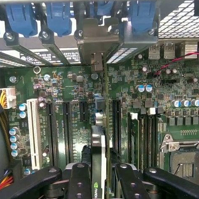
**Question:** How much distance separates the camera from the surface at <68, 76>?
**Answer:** Looking through the camera, the surface at <68, 76> is about 0.203 metres away.

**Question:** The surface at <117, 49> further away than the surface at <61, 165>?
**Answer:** Nope

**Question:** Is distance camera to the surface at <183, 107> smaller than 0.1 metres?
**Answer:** Nope

